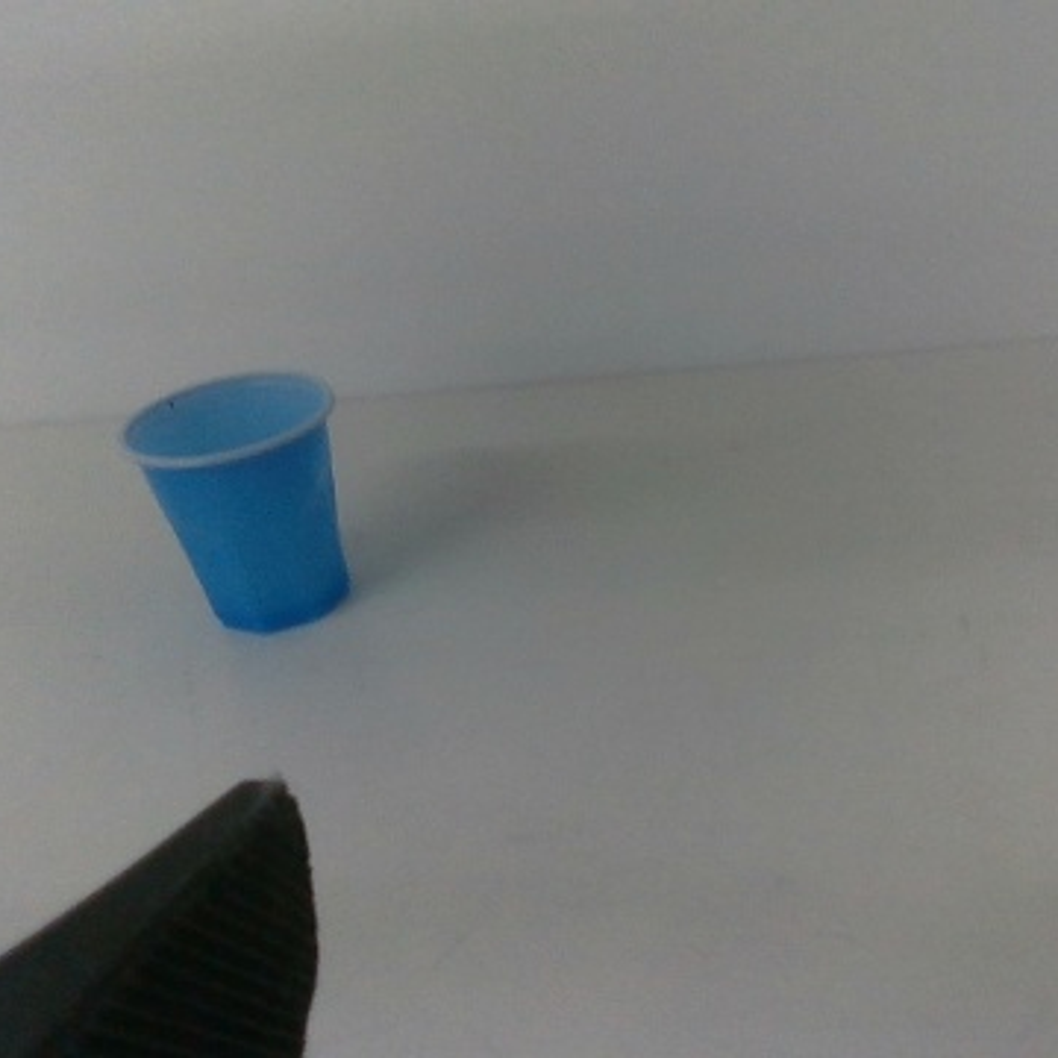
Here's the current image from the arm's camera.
The cup — how long is it in cm?
9.3
Any idea how wide the cup is in cm?
5.7
